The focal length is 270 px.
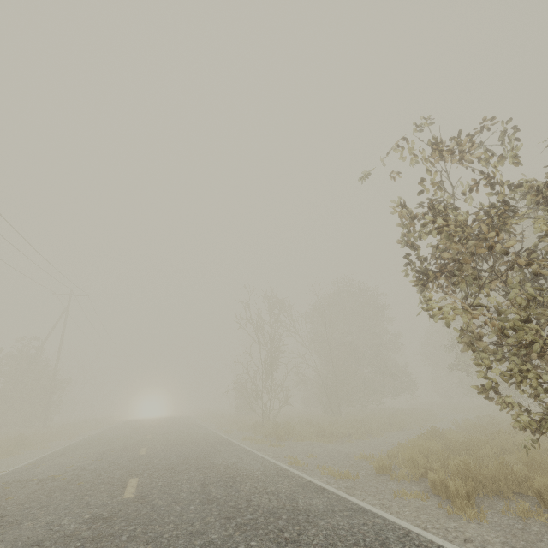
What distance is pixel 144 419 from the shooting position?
29.4m

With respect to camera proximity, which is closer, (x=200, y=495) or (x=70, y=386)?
(x=200, y=495)

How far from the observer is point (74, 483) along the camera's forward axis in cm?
601

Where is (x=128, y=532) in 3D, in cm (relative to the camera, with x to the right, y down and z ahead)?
(-188, 335, 355)

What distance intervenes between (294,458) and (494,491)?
17.4ft

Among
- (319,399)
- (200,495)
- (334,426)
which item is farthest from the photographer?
(319,399)

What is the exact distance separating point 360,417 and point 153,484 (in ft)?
62.0

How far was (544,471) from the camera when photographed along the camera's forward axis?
557 cm

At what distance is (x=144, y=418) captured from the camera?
3334 centimetres

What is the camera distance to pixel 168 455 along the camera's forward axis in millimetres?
8789

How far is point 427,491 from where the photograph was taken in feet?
17.8

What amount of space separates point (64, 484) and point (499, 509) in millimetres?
8452

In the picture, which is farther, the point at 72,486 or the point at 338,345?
the point at 338,345

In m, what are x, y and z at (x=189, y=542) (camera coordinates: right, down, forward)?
(-1.00, 3.18, 3.25)

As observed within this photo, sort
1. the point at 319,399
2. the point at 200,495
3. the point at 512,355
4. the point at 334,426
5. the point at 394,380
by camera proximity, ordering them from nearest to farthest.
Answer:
the point at 512,355
the point at 200,495
the point at 334,426
the point at 319,399
the point at 394,380

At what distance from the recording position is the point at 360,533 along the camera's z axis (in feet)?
11.3

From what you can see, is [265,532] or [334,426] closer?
[265,532]

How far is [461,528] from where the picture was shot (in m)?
3.92

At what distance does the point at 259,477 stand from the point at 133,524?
2986 millimetres

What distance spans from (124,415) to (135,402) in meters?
28.4

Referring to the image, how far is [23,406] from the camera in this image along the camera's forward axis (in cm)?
2219

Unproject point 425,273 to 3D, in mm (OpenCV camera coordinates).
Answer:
(2279, -6, 4109)

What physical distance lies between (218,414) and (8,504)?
28286 millimetres
